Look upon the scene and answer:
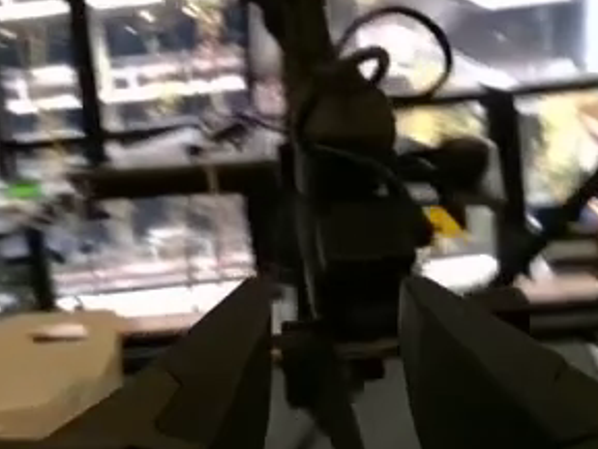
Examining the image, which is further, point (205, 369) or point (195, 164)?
point (195, 164)

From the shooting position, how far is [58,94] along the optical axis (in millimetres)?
3127

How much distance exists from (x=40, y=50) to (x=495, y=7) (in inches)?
86.61

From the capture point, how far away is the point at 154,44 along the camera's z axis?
3021 millimetres

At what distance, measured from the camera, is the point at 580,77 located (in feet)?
11.016

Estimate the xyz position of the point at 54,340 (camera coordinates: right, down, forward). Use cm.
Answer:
(-24.3, 11.4, 65.9)

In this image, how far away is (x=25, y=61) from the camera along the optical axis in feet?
10.089

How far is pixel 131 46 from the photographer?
302.5 cm

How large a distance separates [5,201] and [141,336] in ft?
5.497

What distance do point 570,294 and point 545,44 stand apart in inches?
113.20

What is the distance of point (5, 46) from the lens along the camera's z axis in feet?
10.002

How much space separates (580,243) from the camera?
3.375 meters

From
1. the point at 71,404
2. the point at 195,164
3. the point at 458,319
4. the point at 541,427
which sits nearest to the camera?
the point at 541,427

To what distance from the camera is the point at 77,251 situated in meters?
2.584

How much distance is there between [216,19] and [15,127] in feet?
3.636

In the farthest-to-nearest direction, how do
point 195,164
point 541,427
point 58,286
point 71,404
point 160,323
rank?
point 58,286
point 195,164
point 160,323
point 71,404
point 541,427

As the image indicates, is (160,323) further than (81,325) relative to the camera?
Yes

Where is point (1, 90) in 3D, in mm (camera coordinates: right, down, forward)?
(-1426, -642, 3101)

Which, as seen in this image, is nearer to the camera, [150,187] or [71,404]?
[71,404]

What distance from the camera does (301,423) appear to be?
1.902 ft

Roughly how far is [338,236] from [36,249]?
81.29 inches

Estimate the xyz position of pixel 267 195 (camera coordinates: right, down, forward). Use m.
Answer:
(-0.056, -0.052, 1.171)

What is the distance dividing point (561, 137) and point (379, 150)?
3295 mm
